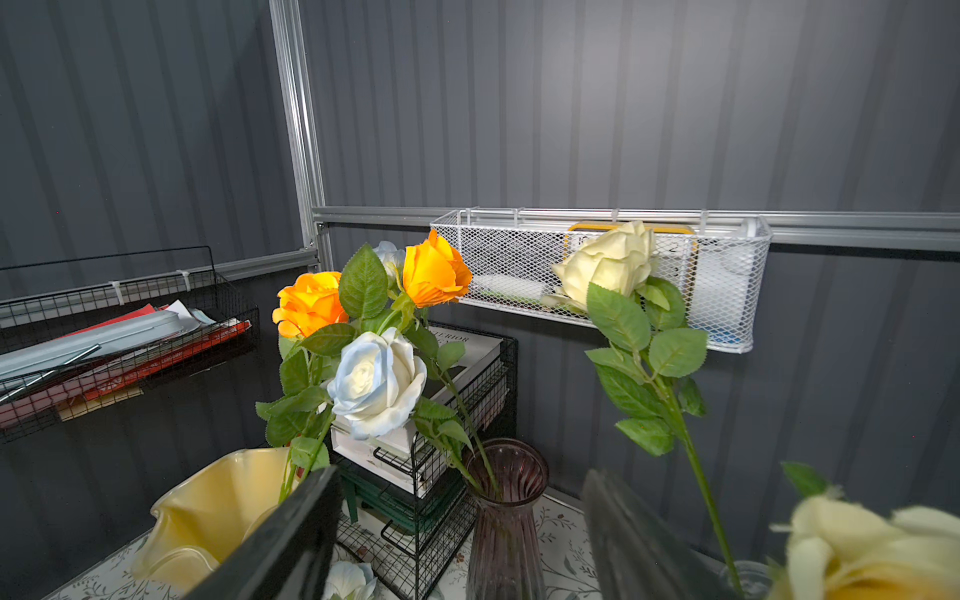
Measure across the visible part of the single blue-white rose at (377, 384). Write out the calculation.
True size ≈ 7.8 cm
Edges: (346, 345), (406, 419)
Apparent size = √((406 - 346)² + (419 - 345)²) = 95 px
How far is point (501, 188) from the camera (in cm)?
55.0
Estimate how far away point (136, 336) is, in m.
0.444
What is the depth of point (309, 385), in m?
0.305
